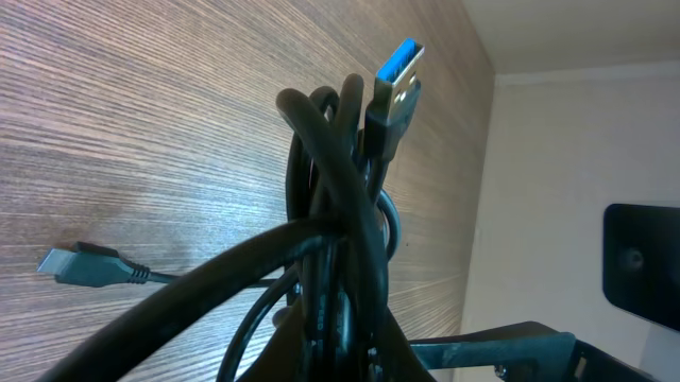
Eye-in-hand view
Is the surface at (329, 292) nearer to the point the photo was taken from than the surface at (490, 343)? Reply YES or NO.

YES.

Looking at this photo, what's the depth of the surface at (64, 191)? Measure in cm.

~17.1 centimetres.

delta depth the surface at (407, 134) vs the surface at (181, 187)? Measure in cm.

~26.1 centimetres.

Along the viewing direction, how far away is the surface at (180, 86)? Measure in cm.

~21.4 centimetres.

Give me the direct distance from the surface at (329, 292) to the surface at (407, 134). Measure in cm.

~42.9 centimetres.

Compute the depth of the surface at (423, 206) in camera coordinates. Measure in cm.

~55.8 centimetres.

How far is the surface at (423, 206) away from the surface at (64, 191)? Measure in cm.

~47.4 centimetres.

Find the distance between the surface at (180, 86) and the surface at (181, 187). Measure in cm.

~6.3 centimetres.

